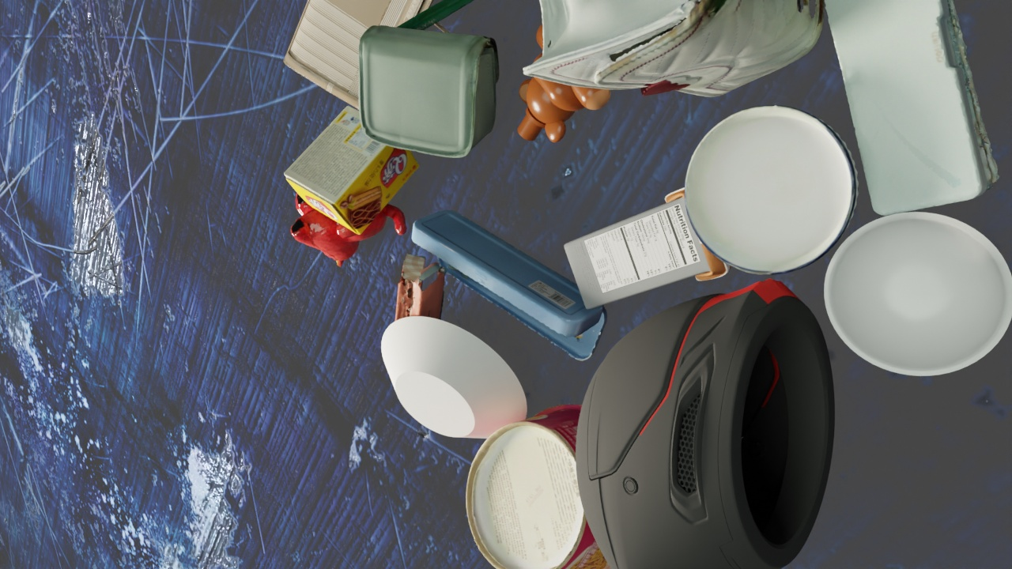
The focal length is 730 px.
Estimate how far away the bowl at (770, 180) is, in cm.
52.7
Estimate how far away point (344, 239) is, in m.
0.788
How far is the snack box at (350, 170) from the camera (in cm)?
76.6
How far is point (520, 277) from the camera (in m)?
0.665
